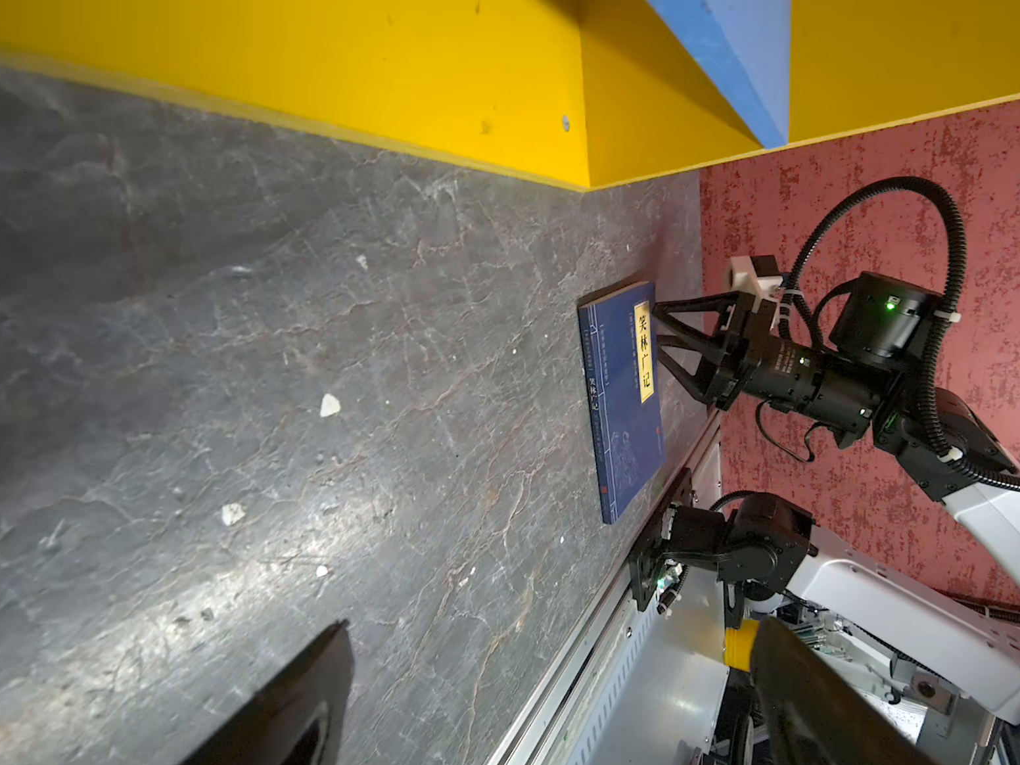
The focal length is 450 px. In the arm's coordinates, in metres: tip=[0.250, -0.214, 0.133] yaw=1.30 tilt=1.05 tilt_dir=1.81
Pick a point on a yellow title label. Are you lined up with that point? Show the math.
Yellow title label: at (643, 307)
Spot straight below the gripper: (258, 536)
Error right in the picture ≈ 0.345 m
Error up in the picture ≈ 0.120 m
Picture right, in the arm's axes = (cos(yaw), sin(yaw)) = (cos(1.30), sin(1.30)) = (0.267, 0.964)
Picture up, in the arm's axes = (-sin(yaw), cos(yaw)) = (-0.964, 0.267)
Move = error right × picture right + error up × picture up = 0.345 × (0.267, 0.964) + 0.120 × (-0.964, 0.267) = (-0.024, 0.365) m
New position = tip + move = (0.250, -0.214) + (-0.024, 0.365) = (0.226, 0.151) m
Length of the move = √((-0.024)² + 0.365²) = 0.366 m
Lined up (within 0.02 m)? 0.366 ≥ 0.02, so no
